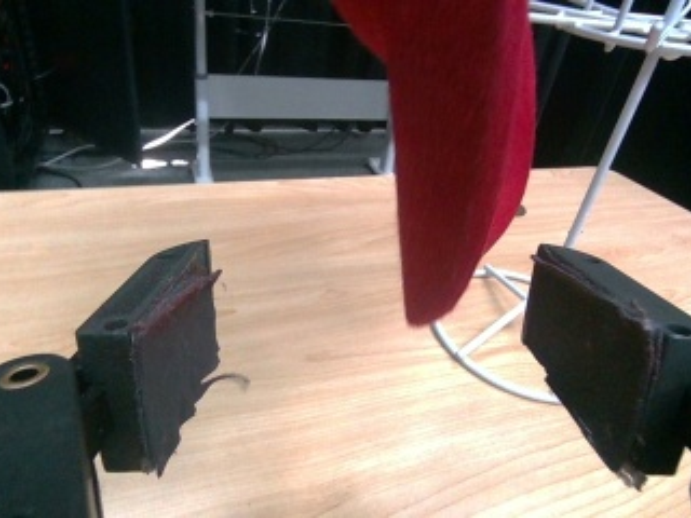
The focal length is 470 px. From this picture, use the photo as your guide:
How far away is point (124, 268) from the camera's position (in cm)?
33.8

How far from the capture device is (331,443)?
245mm

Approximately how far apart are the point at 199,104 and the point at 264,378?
1.438 m

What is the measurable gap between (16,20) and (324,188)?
160.7 centimetres

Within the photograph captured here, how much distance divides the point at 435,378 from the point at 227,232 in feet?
0.693

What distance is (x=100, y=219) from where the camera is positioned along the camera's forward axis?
385mm

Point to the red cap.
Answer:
[458, 139]

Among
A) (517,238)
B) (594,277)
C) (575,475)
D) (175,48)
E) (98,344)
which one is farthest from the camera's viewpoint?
(175,48)

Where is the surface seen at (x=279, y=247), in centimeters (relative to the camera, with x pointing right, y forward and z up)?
(-5.5, 39.0, 1.0)

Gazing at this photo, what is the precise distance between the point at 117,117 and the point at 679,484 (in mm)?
1619

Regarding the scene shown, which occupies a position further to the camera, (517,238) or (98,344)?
(517,238)

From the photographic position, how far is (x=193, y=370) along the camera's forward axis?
0.293 feet

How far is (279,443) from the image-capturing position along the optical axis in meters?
0.241

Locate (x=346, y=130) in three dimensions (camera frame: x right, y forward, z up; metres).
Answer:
(0.004, 2.276, 0.623)

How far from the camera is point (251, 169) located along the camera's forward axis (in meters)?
1.818

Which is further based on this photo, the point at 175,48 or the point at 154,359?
the point at 175,48

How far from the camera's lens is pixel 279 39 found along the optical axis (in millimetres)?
1730

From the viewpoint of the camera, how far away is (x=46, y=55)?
1.553 m
